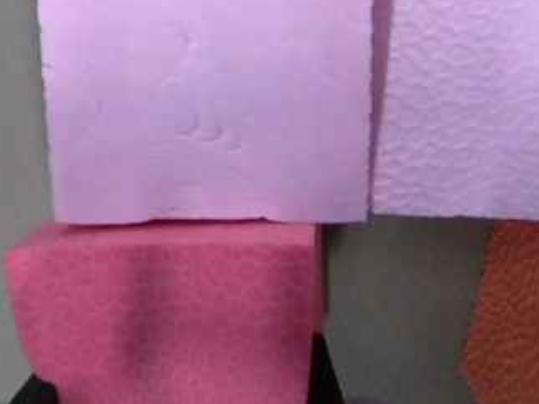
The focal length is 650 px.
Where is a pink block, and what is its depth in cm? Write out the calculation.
Location: (170, 330)
Endpoints: (37, 373), (306, 373)
Apparent span = 306 - 37 = 269 px
Real span: about 5.3 cm
Depth = focal length * real span / apparent span = 650 * 5.3 / 269 = 12.8 cm
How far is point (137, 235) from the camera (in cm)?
12.7
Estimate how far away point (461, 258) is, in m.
0.190
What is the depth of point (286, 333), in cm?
12.6
